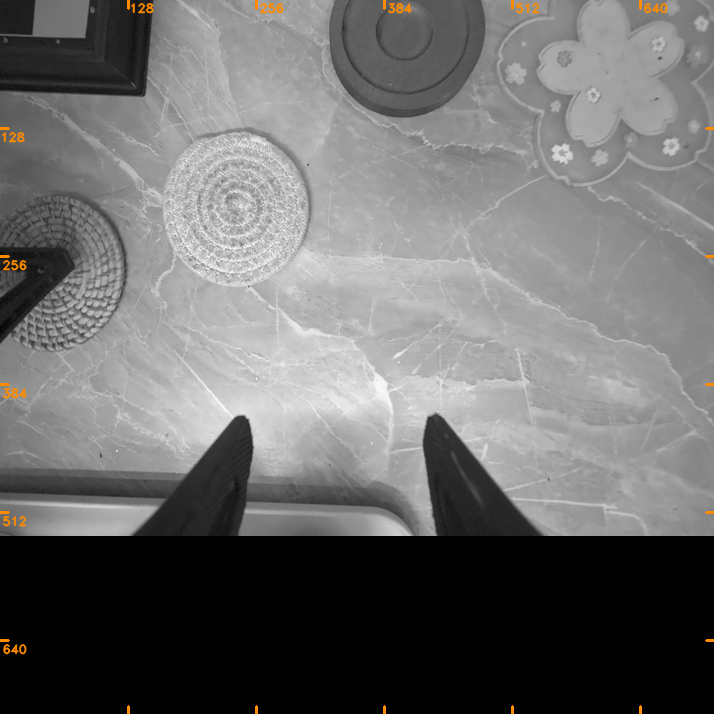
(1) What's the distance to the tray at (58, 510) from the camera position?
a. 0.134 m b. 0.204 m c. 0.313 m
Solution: b.
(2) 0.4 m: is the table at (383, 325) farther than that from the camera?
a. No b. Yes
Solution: a.
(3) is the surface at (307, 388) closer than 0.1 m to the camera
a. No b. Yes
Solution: a.
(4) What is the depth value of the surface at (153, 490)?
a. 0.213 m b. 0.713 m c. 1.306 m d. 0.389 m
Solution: a.
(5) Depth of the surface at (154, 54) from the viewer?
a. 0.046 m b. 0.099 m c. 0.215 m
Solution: c.
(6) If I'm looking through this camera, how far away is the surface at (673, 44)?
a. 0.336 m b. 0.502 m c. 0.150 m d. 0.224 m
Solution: d.
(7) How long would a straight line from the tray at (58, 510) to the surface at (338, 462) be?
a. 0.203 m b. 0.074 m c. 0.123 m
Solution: a.
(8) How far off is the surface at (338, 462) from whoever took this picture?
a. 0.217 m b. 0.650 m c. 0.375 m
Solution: a.
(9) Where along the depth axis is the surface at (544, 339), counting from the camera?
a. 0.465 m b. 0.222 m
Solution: b.
